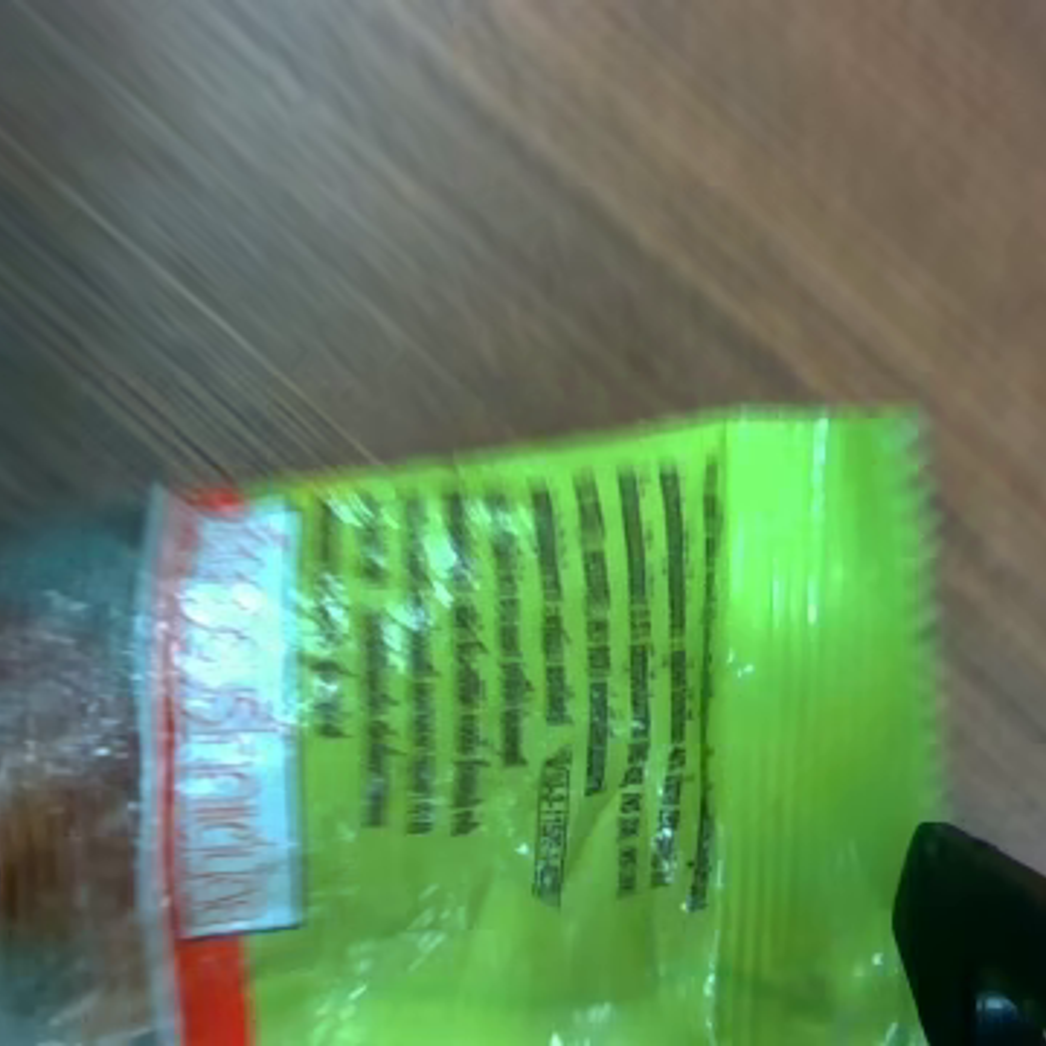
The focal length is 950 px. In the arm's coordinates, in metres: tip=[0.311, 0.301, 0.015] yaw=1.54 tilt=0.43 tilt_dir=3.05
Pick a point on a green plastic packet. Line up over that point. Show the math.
Green plastic packet: at (541, 788)
Spot straight below the gripper: (441, 854)
Gap right in the image ≈ 0.011 m
Gap up in the image ≈ 0.006 m
Image right, in the arm's axes = (cos(yaw), sin(yaw)) = (cos(1.54), sin(1.54)) = (0.031, 1.000)
Image up, in the arm's axes = (-sin(yaw), cos(yaw)) = (-1.000, 0.031)
Move = gap right · image right + gap up · image up = 0.011 · (0.031, 1.000) + 0.006 · (-1.000, 0.031) = (-0.006, 0.011) m
New position = tip + move = (0.311, 0.301) + (-0.006, 0.011) = (0.305, 0.312) m
Distance to move = √((-0.006)² + 0.011²) = 0.013 m
Lined up before the move (within 0.02 m)? 0.013 < 0.02, so yes
